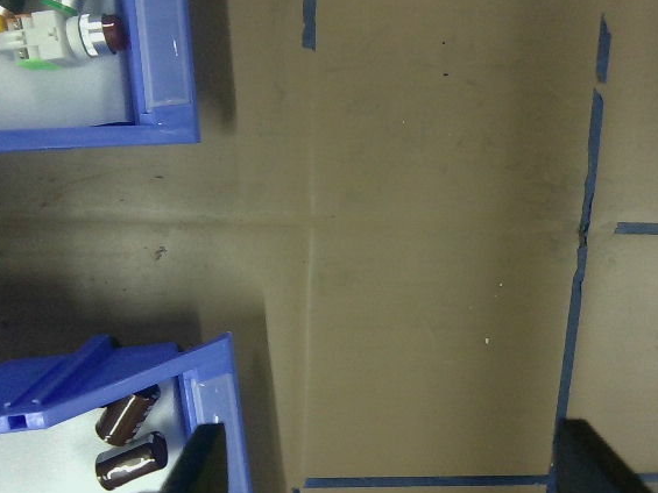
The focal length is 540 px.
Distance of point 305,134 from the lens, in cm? I'd say 41.0cm.
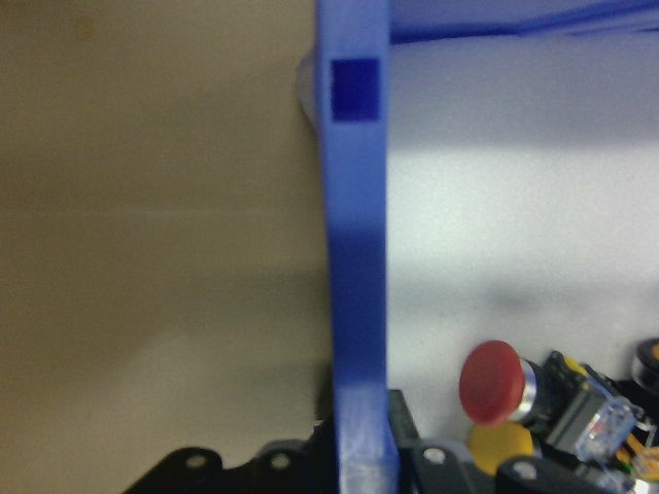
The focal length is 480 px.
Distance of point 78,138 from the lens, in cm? I'd say 21.2cm.
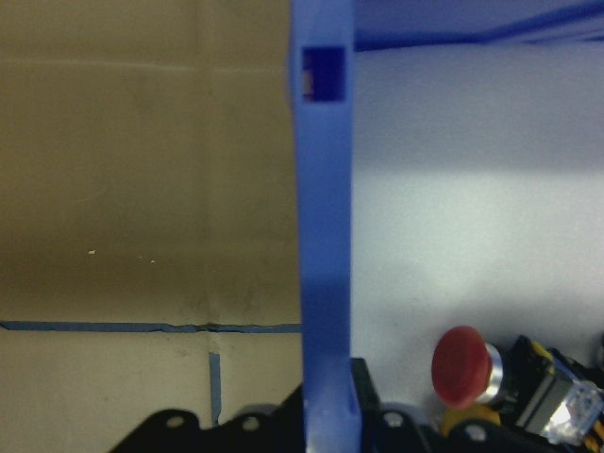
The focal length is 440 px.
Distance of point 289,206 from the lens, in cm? I'd say 35.0cm.
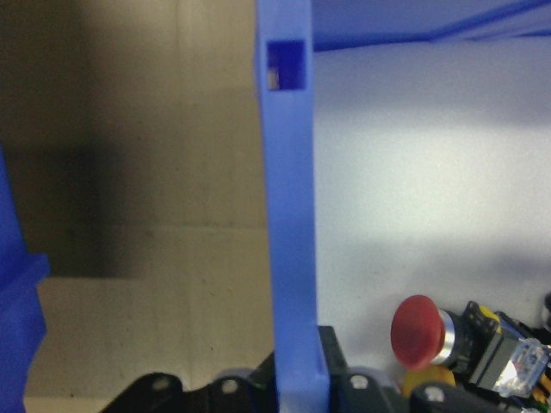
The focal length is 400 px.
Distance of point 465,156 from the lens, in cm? I'd say 27.9cm.
